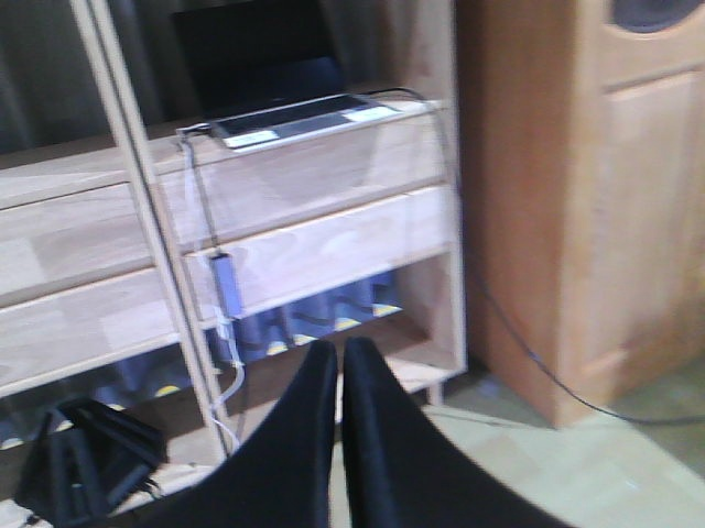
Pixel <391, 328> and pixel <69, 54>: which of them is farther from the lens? pixel <391, 328>
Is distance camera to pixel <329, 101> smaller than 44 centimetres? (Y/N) N
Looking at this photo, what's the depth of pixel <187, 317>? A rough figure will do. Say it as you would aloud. one hundred two centimetres
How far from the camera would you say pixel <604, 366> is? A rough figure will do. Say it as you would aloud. one hundred twenty-eight centimetres
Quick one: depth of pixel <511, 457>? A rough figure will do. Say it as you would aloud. one hundred twenty-four centimetres
